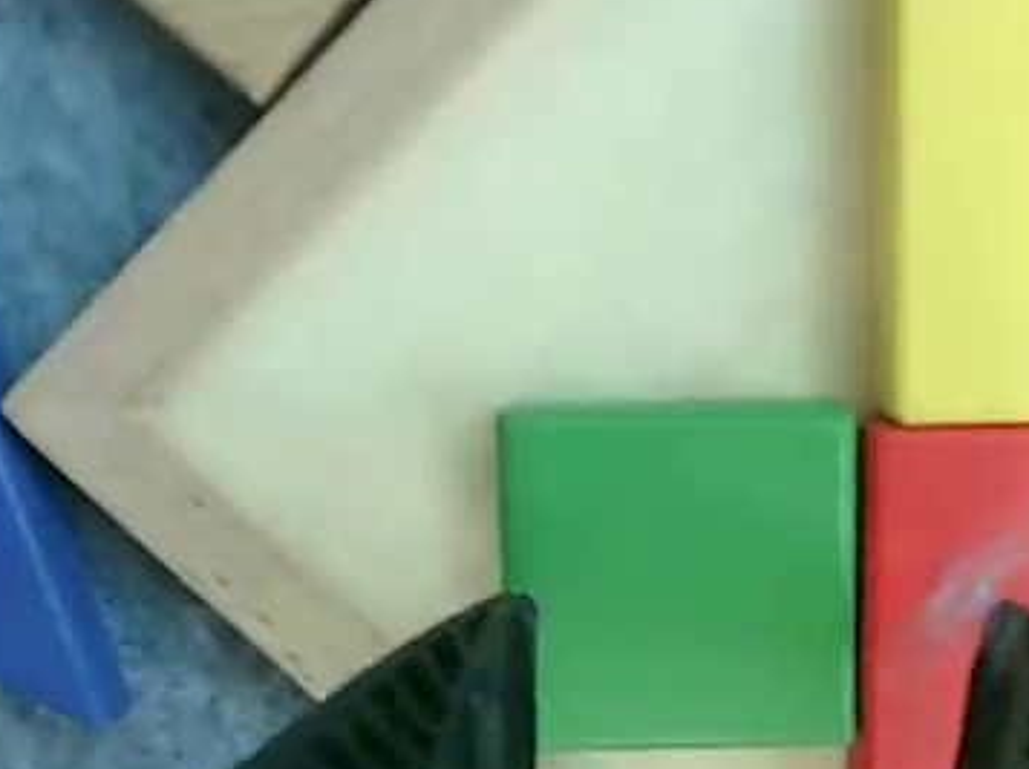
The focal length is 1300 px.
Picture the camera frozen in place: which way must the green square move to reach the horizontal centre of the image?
Left
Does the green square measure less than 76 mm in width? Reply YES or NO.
YES
